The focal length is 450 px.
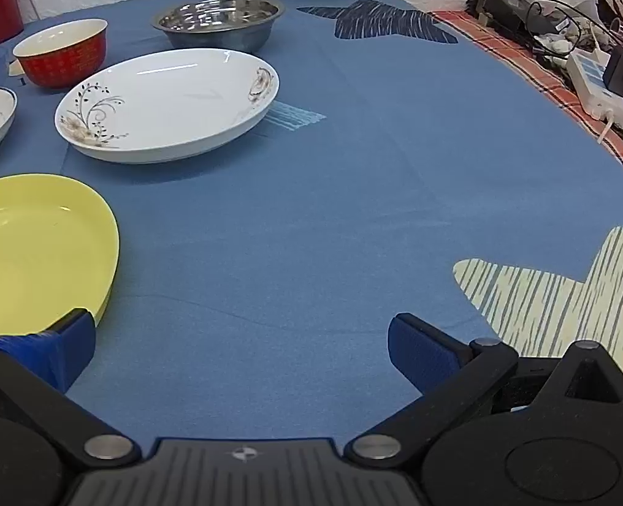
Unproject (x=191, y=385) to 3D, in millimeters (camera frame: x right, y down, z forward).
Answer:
(-50, 59, 188)

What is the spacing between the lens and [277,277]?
234 mm

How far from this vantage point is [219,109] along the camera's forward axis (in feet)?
1.174

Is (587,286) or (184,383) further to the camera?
(587,286)

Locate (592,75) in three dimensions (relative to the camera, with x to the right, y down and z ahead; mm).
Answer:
(459, -262, 589)

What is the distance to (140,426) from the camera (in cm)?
17.2

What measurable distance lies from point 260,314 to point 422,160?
6.60 inches

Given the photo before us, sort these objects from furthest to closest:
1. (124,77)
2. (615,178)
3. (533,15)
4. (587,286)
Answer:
(533,15), (124,77), (615,178), (587,286)

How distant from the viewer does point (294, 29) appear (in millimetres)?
517

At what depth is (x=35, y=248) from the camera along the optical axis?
0.780 ft

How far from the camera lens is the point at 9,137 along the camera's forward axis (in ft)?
1.113

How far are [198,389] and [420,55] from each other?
41.8 centimetres

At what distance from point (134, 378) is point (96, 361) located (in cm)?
2.2

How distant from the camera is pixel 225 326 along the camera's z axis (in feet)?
0.692

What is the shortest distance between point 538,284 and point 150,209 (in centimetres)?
23.3

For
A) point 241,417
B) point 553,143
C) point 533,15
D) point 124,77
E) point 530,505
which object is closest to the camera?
point 530,505

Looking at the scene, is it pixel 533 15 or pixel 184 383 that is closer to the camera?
pixel 184 383

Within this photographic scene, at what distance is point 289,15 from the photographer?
1.865 ft

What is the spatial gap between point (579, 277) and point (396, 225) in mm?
116

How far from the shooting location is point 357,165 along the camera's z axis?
0.305 metres

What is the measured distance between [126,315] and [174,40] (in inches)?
12.73

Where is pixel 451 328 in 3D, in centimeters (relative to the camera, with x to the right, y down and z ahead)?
(6.8, 3.7, 21.3)

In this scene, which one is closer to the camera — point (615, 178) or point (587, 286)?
point (587, 286)
